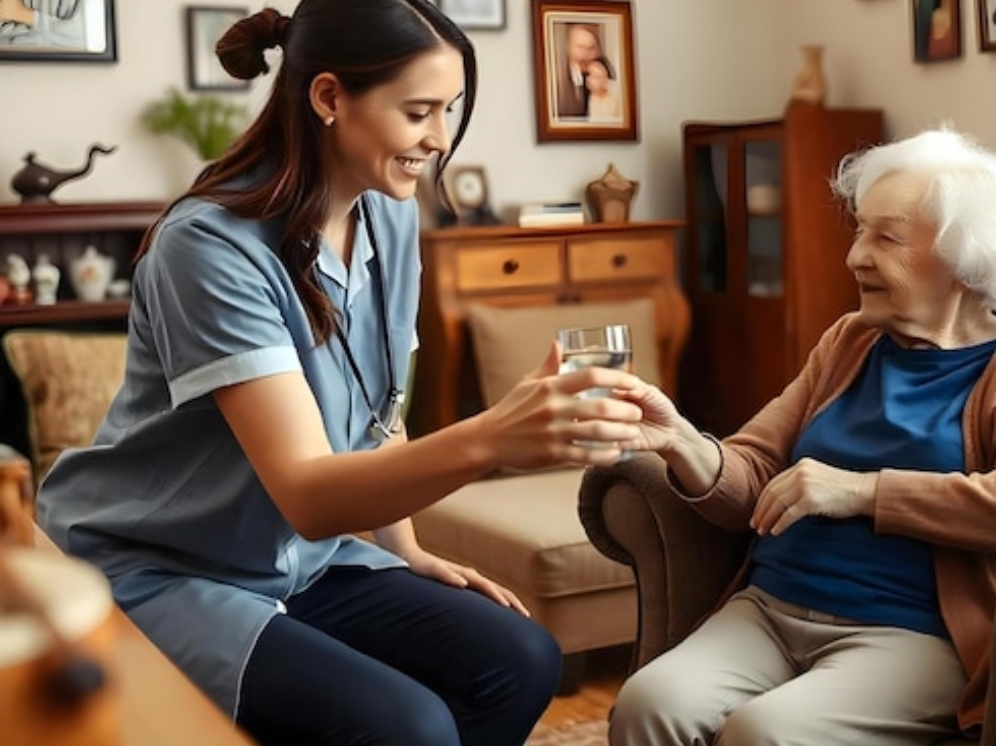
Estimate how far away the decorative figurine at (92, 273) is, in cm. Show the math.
Opposite edges: (91, 245), (91, 302)
Physical size ≈ 15.5 cm
Apparent size = 302 − 245 = 57 px
Focal length ≈ 1570 px
Distance = focal length × physical size ÷ apparent size = 1570 × 15.5 ÷ 57 = 426.9 cm
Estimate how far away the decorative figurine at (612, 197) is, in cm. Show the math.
Opposite edges: (612, 164), (612, 223)
Physical size ≈ 19.0 cm
Apparent size = 223 − 164 = 59 px
Distance = focal length × physical size ÷ apparent size = 1570 × 19.0 ÷ 59 = 505.6 cm
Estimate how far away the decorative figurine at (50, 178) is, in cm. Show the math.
Opposite edges: (19, 200), (102, 144)
Physical size ≈ 26.5 cm
Apparent size = √((102 − 19)² + (200 − 144)²) = 100 px
Distance = focal length × physical size ÷ apparent size = 1570 × 26.5 ÷ 100 = 416.1 cm
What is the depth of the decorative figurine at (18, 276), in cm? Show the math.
Opposite edges: (16, 253), (16, 304)
Physical size ≈ 13.5 cm
Apparent size = 304 − 253 = 51 px
Distance = focal length × physical size ÷ apparent size = 1570 × 13.5 ÷ 51 = 415.6 cm
